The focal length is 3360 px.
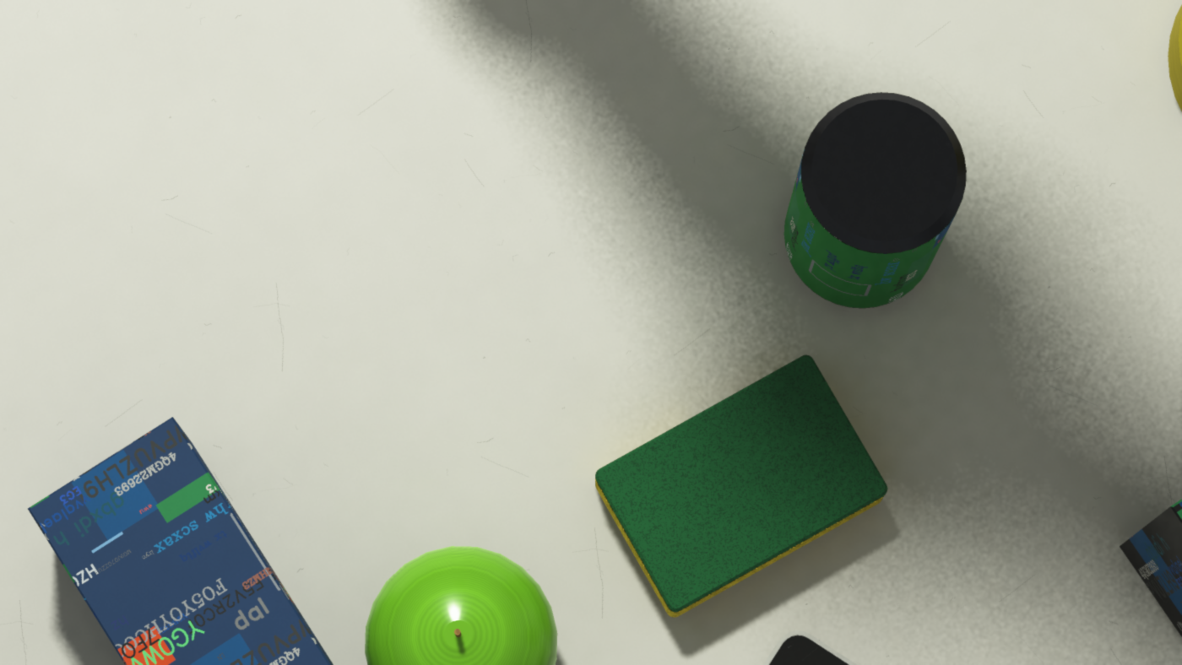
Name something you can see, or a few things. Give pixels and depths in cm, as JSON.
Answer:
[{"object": "can", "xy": [873, 199], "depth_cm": 133.3}]

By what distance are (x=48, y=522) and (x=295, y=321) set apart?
0.151m

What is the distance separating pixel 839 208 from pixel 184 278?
30.0 centimetres

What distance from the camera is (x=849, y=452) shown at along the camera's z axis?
140.8 centimetres

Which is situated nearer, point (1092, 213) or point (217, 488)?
point (217, 488)

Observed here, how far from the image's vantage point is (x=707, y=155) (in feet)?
4.794

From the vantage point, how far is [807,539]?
1409 millimetres

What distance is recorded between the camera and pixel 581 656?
4.661ft

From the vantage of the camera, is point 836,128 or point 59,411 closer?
point 836,128

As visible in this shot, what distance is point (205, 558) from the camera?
4.450ft

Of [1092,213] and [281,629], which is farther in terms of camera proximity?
[1092,213]

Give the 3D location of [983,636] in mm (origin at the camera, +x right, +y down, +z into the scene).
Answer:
(166, 129, 1423)

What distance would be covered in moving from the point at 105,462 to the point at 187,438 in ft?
0.114

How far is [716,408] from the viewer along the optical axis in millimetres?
1412

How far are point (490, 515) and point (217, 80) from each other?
0.741 feet

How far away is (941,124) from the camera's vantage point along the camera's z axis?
1339mm

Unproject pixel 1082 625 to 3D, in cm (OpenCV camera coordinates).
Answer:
(20.8, 12.4, 142.4)

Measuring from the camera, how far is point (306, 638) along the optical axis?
1351mm
